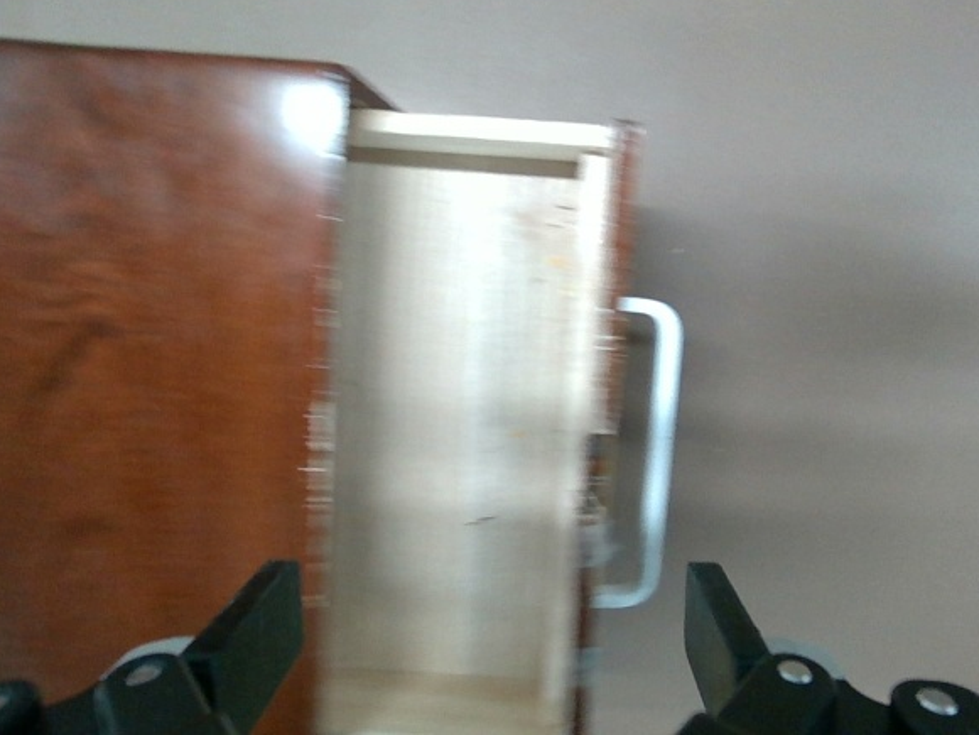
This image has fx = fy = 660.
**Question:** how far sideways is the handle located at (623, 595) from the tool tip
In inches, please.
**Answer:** 2.3 inches to the right

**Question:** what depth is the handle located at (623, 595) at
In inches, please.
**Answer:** 14.2 inches

